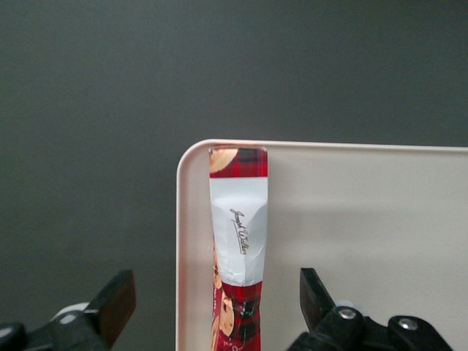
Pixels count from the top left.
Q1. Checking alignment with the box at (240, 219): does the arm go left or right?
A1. right

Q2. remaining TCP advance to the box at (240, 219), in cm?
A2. 3.0 cm

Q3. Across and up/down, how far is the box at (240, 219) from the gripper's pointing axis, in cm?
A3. right: 1.5 cm; up: 2.1 cm

